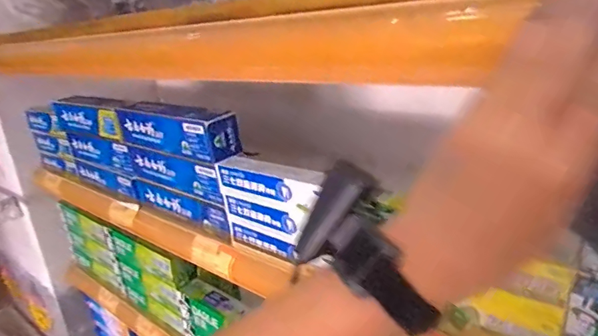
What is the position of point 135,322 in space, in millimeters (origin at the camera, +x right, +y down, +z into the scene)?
(-316, 298, 859)

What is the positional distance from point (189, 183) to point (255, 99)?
29.0 centimetres

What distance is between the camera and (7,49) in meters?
0.78

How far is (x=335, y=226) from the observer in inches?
11.29

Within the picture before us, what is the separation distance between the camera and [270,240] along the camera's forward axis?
522 millimetres

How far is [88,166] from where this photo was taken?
2.631 ft

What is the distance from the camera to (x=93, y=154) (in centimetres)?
77.9

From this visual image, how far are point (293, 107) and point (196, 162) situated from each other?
0.36m

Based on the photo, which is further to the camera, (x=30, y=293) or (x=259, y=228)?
(x=30, y=293)

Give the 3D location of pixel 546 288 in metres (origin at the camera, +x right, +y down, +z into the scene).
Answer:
(0.174, 0.085, 0.325)

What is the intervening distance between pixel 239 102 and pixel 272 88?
2.62 inches

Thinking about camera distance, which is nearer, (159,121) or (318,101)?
(159,121)

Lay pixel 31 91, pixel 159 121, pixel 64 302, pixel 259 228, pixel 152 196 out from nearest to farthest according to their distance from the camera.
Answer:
pixel 259 228 < pixel 159 121 < pixel 152 196 < pixel 31 91 < pixel 64 302

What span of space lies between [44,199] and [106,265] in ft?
0.65

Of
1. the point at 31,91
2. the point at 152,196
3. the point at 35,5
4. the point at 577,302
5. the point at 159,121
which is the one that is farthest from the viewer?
the point at 31,91

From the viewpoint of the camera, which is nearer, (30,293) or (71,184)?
(71,184)

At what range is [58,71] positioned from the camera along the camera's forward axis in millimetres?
736

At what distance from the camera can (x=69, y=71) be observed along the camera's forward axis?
72.0 centimetres

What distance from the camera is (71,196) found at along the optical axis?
896mm

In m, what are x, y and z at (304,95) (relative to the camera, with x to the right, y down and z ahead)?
(0.008, -0.139, 0.868)

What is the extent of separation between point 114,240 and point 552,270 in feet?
2.45

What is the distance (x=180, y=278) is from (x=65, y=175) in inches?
13.58

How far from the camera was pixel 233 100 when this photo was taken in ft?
2.69
